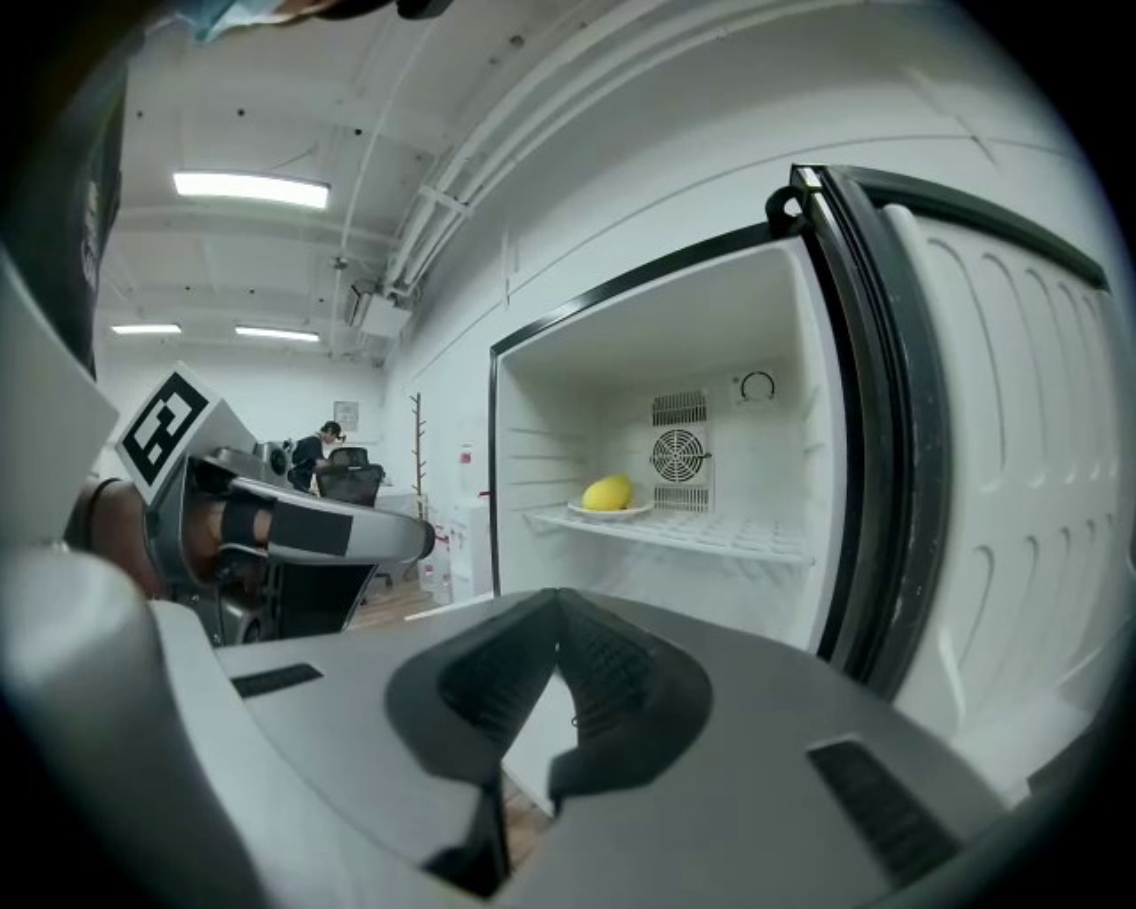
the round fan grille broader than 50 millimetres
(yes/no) Yes.
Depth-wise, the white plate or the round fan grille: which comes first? The white plate.
